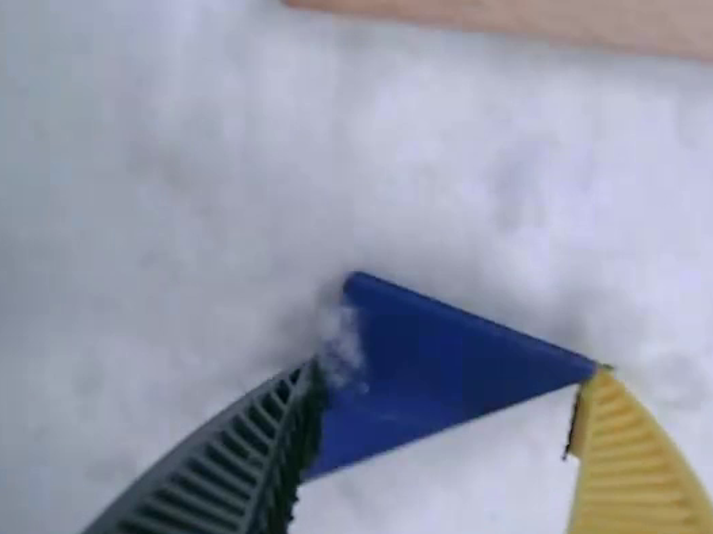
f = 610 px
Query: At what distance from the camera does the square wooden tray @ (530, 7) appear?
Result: 4.2 inches
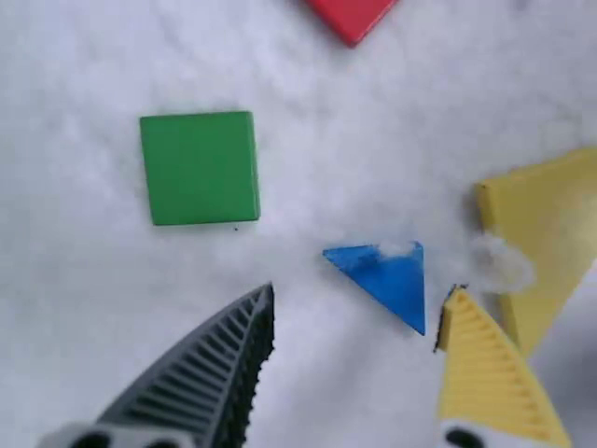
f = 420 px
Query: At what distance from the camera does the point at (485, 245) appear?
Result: 6.0 inches
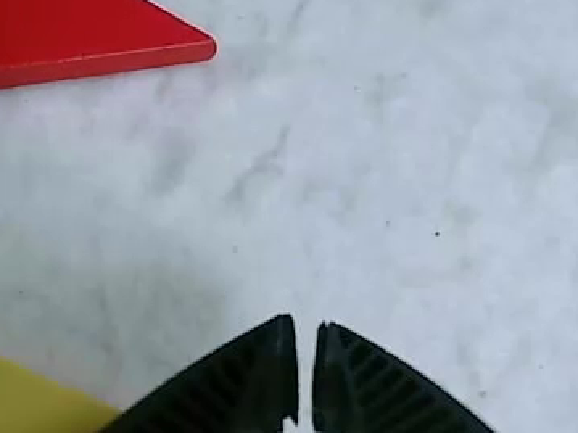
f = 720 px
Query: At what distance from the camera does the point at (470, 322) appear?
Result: 6.8 inches
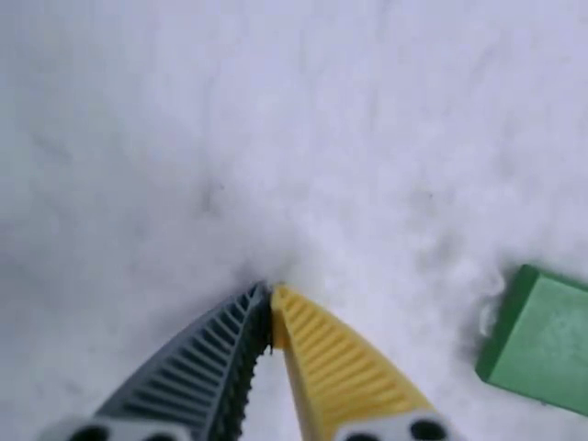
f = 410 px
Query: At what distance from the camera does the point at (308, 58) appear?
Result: 4.3 inches
